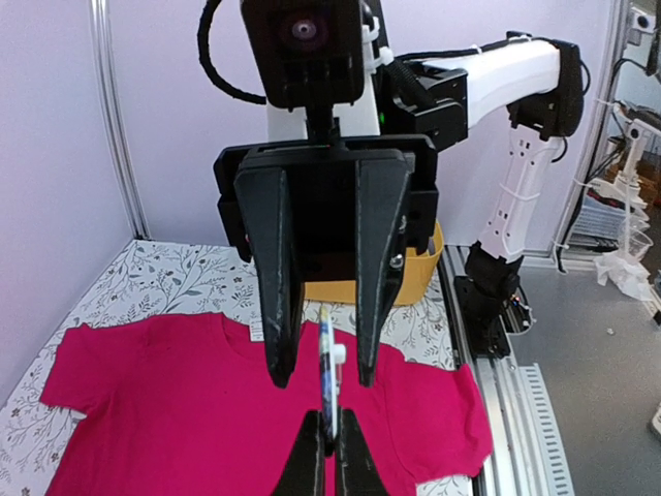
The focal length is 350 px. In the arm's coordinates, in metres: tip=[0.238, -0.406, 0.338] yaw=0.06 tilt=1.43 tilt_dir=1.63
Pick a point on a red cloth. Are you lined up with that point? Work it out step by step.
Red cloth: at (189, 417)
Going straight down, the gripper lands at: (328, 421)
Gap right in the image ≈ -0.181 m
Gap up in the image ≈ 0.163 m
Image right, in the arm's axes = (cos(yaw), sin(yaw)) = (cos(0.06), sin(0.06)) = (0.998, 0.060)
Image up, in the arm's axes = (-sin(yaw), cos(yaw)) = (-0.060, 0.998)
Move = gap right · image right + gap up · image up = -0.181 · (0.998, 0.060) + 0.163 · (-0.060, 0.998) = (-0.190, 0.152) m
Target = tip + move = (0.238, -0.406) + (-0.190, 0.152) = (0.048, -0.254) m
Distance to move = √((-0.190)² + 0.152²) = 0.243 m
Lined up (within 0.02 m)? 0.243 ≥ 0.02, so no
